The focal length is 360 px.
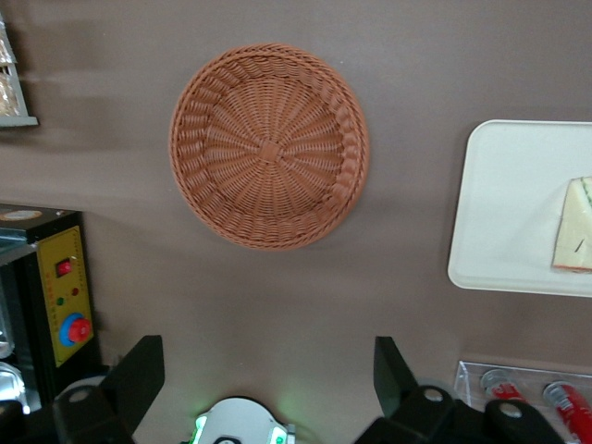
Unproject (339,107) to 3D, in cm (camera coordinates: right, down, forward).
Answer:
(5.8, -16.8, 50.5)

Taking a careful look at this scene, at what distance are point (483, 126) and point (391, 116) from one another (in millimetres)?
131

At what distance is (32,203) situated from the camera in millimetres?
648

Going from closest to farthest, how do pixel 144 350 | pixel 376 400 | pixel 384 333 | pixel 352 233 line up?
pixel 144 350 → pixel 352 233 → pixel 384 333 → pixel 376 400

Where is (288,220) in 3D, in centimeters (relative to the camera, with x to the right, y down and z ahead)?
(-1.7, -1.0, 57.5)

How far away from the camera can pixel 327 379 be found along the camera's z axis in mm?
680

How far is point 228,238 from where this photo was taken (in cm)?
56.0

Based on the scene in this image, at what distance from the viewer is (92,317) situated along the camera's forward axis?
70.4 centimetres

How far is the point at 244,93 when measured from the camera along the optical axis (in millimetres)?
537

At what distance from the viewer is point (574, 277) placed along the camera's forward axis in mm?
565

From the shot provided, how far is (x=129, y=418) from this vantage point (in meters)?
0.119

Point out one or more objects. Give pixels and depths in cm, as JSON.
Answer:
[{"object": "yellow control box", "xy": [60, 306], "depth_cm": 60.3}, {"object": "basket", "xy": [269, 149], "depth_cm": 55.7}, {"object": "sandwich", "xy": [575, 227], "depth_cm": 54.2}, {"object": "tray", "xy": [509, 213], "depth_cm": 54.8}]

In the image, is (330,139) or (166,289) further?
(166,289)

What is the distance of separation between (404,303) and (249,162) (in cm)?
35.3

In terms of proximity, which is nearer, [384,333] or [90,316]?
[384,333]

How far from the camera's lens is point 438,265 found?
58.8 cm

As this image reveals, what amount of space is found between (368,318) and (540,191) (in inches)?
13.25

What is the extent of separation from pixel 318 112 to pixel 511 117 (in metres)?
0.276
